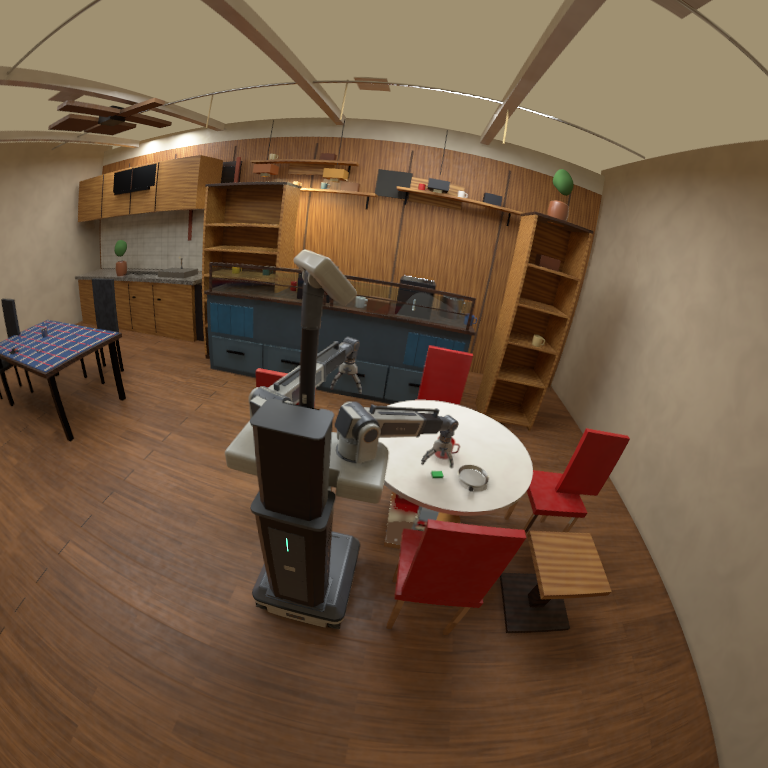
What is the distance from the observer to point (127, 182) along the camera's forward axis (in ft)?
11.296

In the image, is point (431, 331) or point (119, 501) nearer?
point (119, 501)

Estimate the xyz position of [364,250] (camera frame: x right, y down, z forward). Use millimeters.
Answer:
(-265, -1811, 4309)

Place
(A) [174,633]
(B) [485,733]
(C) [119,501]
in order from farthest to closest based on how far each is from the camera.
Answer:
(C) [119,501] → (A) [174,633] → (B) [485,733]

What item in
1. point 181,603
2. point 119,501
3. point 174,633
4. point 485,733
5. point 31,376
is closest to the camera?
point 485,733

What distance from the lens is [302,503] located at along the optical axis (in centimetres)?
100.7

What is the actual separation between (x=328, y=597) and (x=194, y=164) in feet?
16.363

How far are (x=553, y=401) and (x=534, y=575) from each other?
3.109 metres

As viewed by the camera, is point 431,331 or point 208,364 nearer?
point 431,331

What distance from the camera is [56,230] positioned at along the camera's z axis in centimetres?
342.1

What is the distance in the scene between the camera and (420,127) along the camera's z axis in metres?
3.471

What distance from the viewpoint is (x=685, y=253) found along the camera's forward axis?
2029 mm

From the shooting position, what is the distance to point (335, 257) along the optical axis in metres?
4.393

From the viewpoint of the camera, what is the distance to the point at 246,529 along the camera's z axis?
1.936 meters

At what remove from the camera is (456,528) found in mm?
1039

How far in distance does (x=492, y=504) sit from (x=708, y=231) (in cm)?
293.6

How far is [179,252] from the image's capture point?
14.723 ft

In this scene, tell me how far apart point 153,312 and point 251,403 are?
4.585 meters

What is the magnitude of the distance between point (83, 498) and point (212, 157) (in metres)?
4.817

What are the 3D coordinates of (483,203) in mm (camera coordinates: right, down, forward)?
(1219, -2211, 3584)

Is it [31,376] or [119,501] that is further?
[31,376]

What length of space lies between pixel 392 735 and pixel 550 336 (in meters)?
3.706

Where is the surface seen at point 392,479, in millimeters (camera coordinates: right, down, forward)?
(41, 466, 1594)
